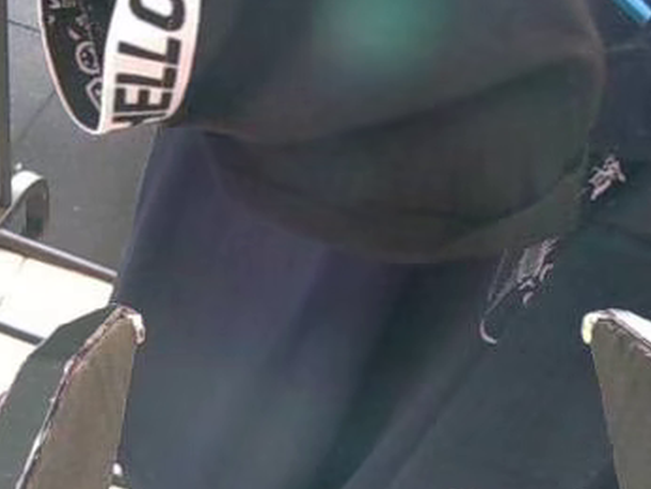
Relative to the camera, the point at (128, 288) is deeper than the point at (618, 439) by 31.3cm.
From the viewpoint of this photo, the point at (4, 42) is 69.7cm away.
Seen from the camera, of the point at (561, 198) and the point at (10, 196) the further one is the point at (10, 196).
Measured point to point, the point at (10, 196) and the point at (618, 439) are 84.4cm apart.
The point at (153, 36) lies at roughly 22.4cm from the camera.
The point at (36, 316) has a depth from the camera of 93.6cm.
